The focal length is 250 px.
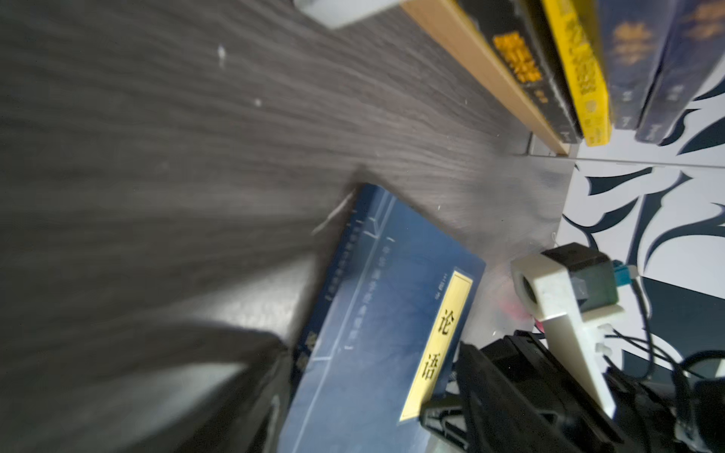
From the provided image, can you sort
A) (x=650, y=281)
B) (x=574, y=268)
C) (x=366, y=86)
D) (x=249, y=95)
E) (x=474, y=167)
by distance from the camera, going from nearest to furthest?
(x=249, y=95)
(x=366, y=86)
(x=574, y=268)
(x=474, y=167)
(x=650, y=281)

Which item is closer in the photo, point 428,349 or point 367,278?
point 367,278

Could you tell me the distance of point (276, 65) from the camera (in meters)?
0.071

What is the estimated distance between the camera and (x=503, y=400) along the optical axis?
0.221 ft

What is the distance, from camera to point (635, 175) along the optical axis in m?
0.557

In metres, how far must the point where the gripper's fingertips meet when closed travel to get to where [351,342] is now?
0.016

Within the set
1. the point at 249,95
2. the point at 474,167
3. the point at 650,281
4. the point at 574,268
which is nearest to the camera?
the point at 249,95

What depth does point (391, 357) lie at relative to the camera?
131 mm

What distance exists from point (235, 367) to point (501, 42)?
131 millimetres

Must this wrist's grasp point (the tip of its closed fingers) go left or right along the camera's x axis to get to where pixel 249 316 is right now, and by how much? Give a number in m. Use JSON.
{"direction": "left", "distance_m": 0.039}

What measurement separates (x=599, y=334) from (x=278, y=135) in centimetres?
20.1

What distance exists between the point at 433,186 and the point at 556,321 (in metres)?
0.109

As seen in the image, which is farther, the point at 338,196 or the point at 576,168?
the point at 576,168

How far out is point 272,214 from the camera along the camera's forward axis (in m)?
0.080

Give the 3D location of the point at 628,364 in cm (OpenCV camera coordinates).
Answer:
(58.4, 31.0, 57.1)

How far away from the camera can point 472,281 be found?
178 mm

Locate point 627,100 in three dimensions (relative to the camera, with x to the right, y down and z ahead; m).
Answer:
(0.117, -0.050, 0.116)

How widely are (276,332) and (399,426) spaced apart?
0.365 ft

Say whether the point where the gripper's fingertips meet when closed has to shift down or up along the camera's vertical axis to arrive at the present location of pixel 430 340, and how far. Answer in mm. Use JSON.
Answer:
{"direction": "down", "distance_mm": 20}

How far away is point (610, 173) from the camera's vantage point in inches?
22.97

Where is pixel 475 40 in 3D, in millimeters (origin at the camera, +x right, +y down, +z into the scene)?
(34, -53, 82)

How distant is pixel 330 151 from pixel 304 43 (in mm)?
31

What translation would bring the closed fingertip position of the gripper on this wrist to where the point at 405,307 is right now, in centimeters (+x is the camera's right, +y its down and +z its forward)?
(1.9, -0.8, 3.5)

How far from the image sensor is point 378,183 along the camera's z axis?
0.368ft

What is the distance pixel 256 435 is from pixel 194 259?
0.052 m

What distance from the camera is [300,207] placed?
0.087 meters

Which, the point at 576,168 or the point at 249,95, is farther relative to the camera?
the point at 576,168
